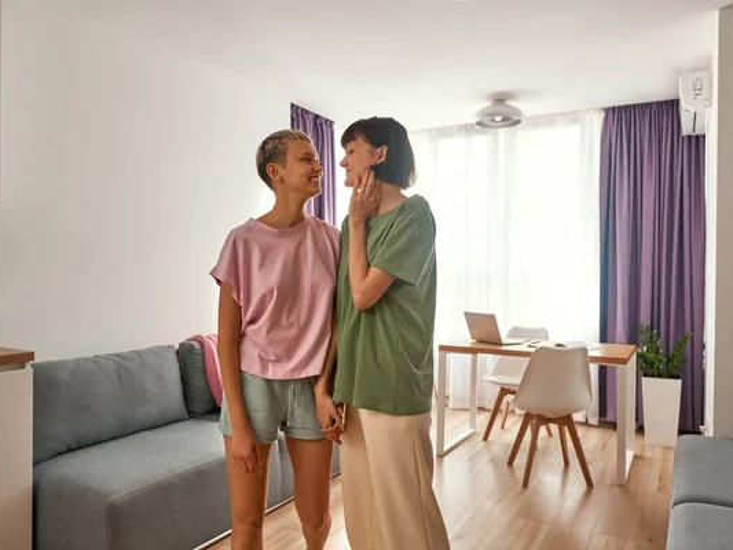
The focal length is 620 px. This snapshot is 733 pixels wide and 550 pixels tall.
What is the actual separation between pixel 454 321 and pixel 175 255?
8.89 ft

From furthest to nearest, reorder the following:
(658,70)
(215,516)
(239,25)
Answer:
(658,70) → (239,25) → (215,516)

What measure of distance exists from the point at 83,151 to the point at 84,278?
2.07 ft

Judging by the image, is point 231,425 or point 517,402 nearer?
point 231,425

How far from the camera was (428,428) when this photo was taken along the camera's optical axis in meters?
1.39

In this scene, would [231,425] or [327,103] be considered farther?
[327,103]

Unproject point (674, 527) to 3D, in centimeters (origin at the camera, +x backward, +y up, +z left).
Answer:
(-175, -73, -89)

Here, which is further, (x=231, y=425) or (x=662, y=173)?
(x=662, y=173)

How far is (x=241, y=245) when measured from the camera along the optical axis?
4.95 feet

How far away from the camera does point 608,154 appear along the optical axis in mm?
4761

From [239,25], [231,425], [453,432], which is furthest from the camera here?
[453,432]

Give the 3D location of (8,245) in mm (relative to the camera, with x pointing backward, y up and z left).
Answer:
(-2755, 130, 1575)

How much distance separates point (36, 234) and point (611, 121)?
158 inches

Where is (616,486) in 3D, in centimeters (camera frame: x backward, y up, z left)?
(-331, -115, -136)

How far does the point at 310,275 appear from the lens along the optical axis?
1513 millimetres

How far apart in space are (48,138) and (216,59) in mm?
1211

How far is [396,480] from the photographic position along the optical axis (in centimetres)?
134

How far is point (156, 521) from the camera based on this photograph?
231cm

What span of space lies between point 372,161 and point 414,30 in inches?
80.8

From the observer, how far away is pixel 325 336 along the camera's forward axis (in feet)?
4.92

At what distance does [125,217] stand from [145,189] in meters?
0.22

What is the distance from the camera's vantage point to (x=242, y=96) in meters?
4.19

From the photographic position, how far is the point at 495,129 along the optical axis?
523 centimetres
